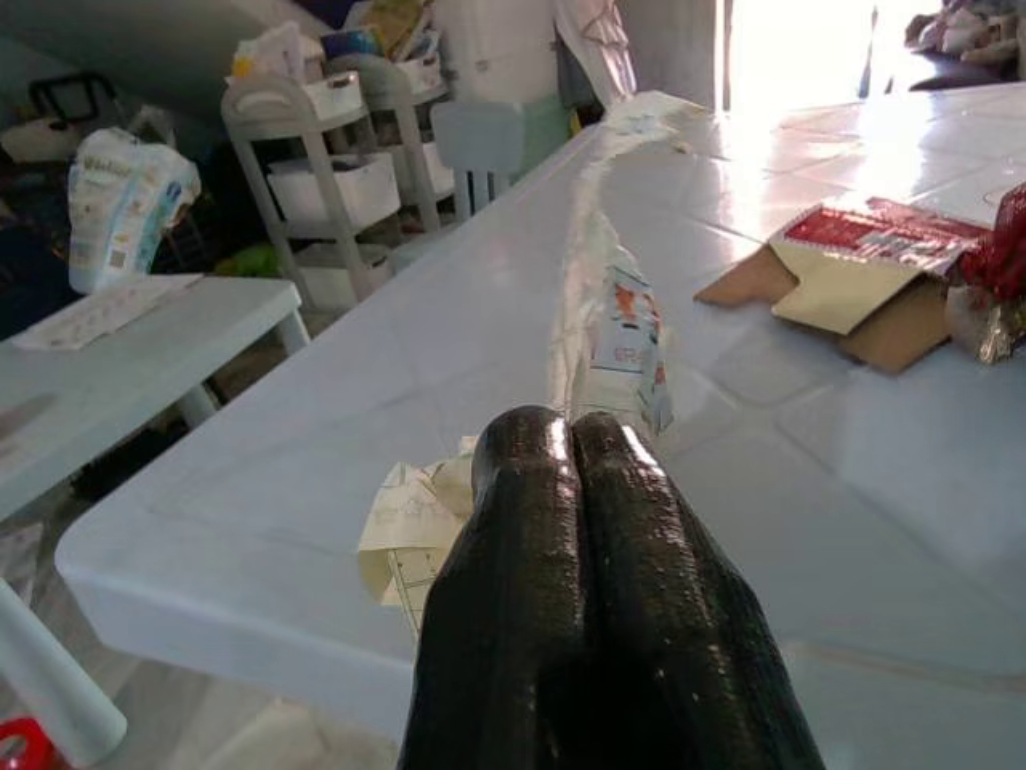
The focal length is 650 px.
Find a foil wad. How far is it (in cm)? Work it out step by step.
Pixel: (985, 324)
Endpoints: (985, 291), (985, 363)
Size in the image = 363 - 291 = 72 px
Real size ≈ 2.9 cm
Depth = focal length · real size / size in the image = 650 · 2.9 / 72 = 26.2 cm
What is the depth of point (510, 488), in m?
0.07
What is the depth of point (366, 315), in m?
0.42
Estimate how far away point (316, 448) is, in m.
0.29
